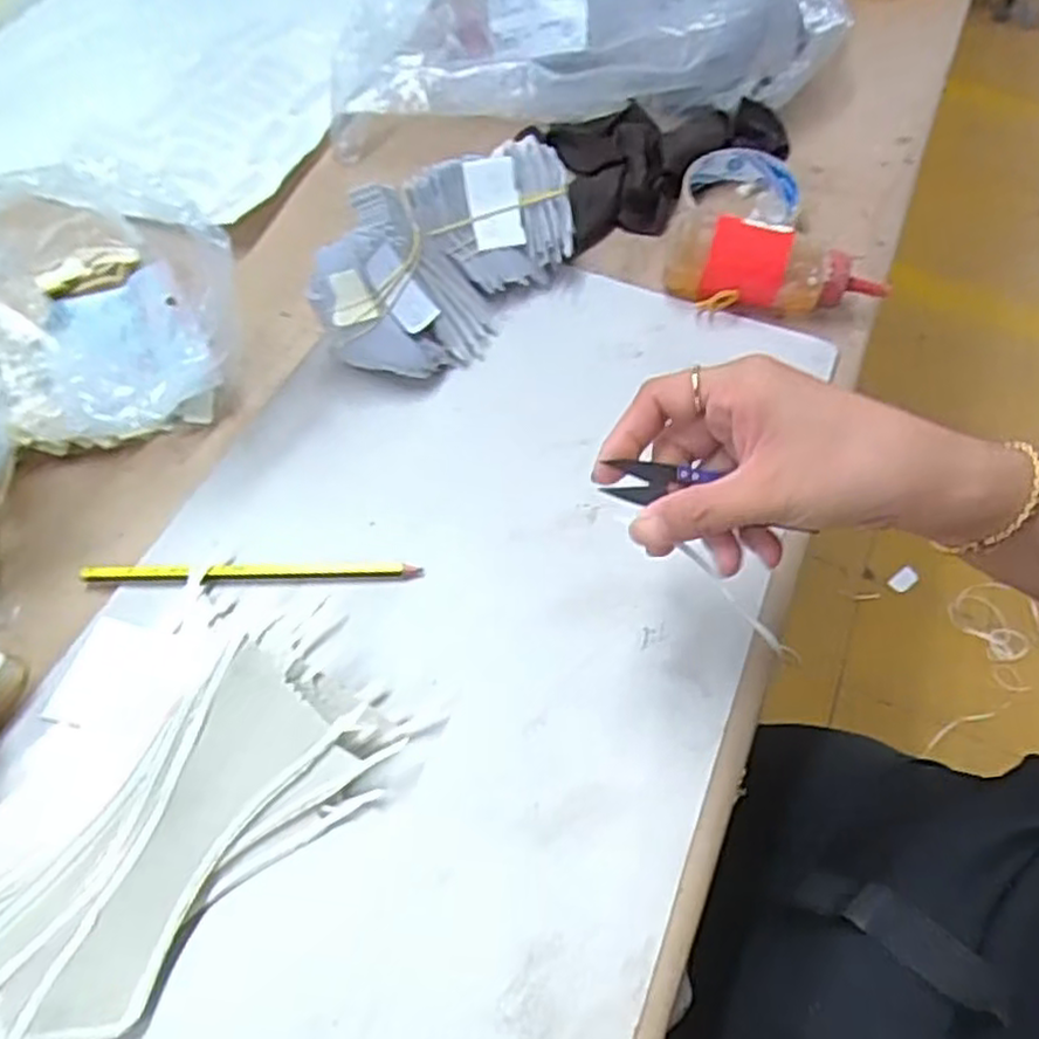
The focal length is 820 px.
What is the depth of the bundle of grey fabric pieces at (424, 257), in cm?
51.4
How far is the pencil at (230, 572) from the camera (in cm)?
41.6
